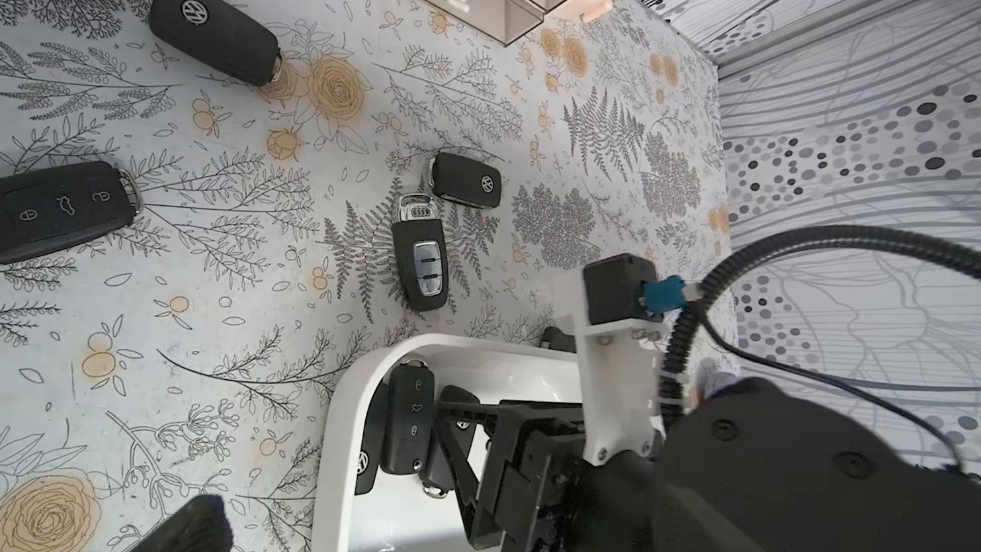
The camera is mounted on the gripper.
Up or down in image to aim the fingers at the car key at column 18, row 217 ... up
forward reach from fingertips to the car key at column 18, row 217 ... 116 millimetres
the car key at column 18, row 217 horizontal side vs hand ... left
